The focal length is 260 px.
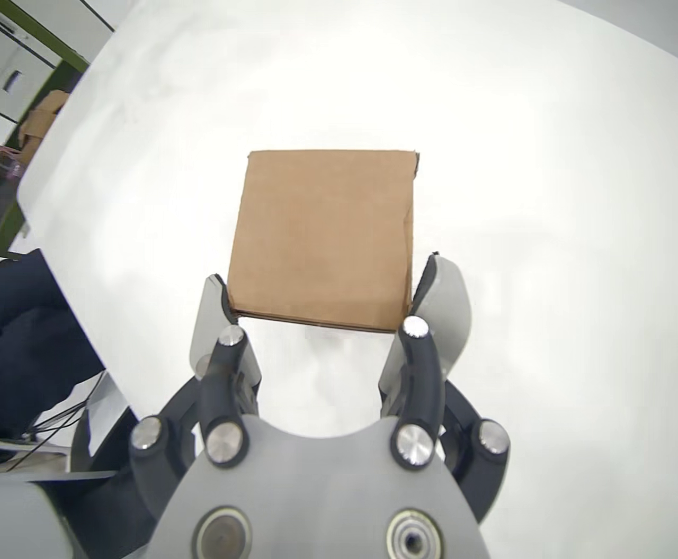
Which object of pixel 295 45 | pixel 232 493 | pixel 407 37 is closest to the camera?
pixel 232 493

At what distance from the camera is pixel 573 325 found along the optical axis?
170 millimetres

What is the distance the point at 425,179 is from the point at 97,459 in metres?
0.914

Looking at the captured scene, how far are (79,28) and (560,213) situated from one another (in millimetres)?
1889

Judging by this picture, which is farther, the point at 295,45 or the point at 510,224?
the point at 295,45

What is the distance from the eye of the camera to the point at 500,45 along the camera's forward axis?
0.212 meters

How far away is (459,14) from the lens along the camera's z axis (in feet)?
0.746

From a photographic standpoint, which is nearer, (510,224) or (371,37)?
(510,224)

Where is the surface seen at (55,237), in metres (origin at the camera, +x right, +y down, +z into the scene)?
(-0.420, -0.043, 0.359)

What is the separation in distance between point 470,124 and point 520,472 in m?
0.279

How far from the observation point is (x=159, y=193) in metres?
0.307

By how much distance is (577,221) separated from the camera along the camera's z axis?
178 millimetres

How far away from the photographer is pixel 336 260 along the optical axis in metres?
0.105

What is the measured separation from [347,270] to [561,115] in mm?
241

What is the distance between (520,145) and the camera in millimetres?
197

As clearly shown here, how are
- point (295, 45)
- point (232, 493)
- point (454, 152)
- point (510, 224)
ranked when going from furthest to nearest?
point (295, 45) > point (454, 152) > point (510, 224) > point (232, 493)

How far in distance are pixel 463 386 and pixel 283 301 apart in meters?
0.165

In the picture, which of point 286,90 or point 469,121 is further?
point 286,90

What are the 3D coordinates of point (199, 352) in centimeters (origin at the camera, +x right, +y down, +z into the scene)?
(-4.6, 3.0, 8.8)

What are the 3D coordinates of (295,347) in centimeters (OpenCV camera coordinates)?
(-3.3, 7.4, 23.1)

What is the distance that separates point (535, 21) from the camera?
20.5 cm

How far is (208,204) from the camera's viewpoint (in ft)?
0.928

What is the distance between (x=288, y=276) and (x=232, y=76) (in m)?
0.324
